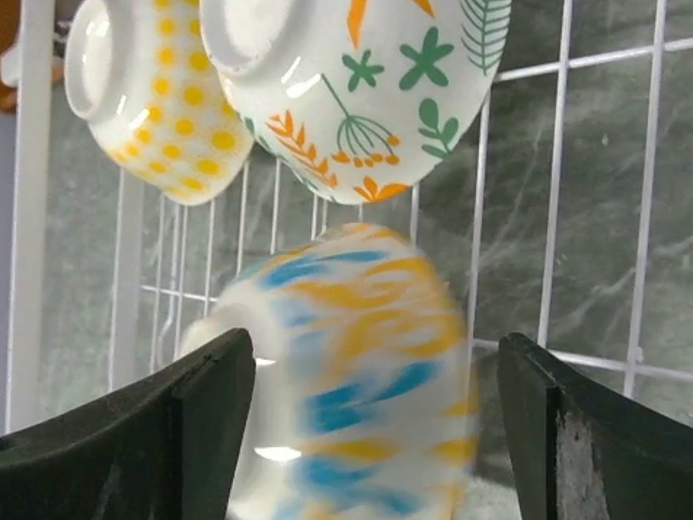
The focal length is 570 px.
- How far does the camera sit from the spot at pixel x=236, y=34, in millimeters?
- 188 millimeters.
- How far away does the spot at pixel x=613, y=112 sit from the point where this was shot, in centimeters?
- 19.4 centimeters.
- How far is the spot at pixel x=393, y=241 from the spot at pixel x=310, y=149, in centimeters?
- 4.1 centimeters.
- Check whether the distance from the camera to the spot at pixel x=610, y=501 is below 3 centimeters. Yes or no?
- No.
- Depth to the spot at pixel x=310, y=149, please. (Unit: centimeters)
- 19.0 centimeters.
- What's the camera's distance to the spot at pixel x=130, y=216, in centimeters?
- 35.0 centimeters.
